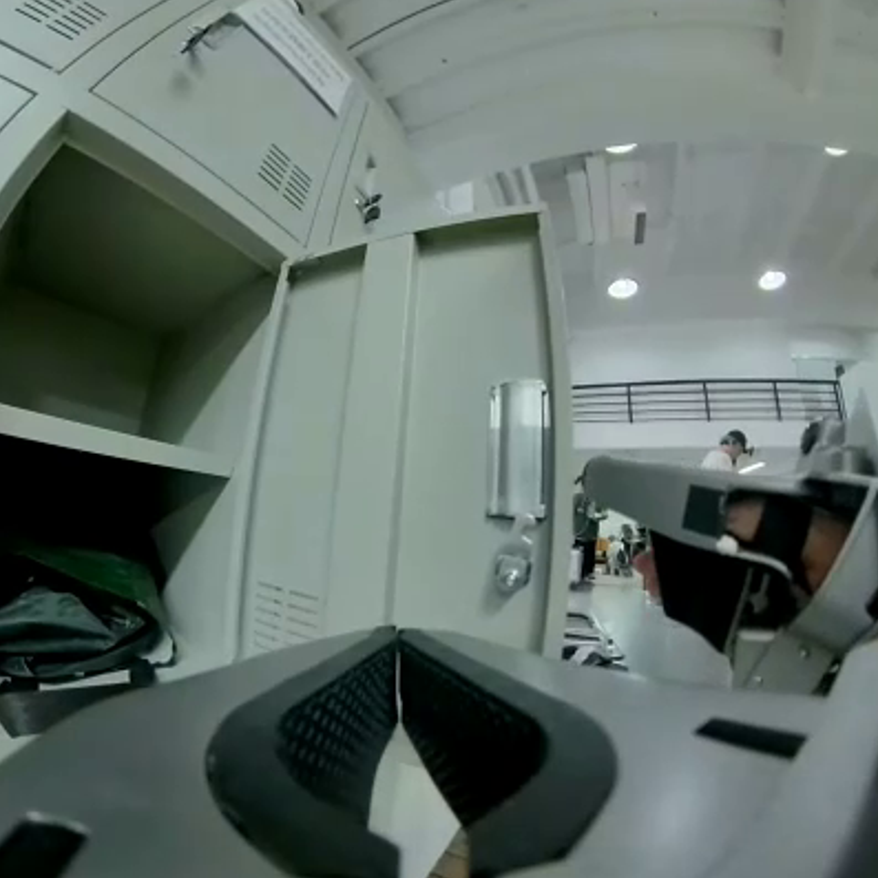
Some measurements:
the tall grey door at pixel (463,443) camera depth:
221 mm.
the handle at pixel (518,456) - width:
35 mm.
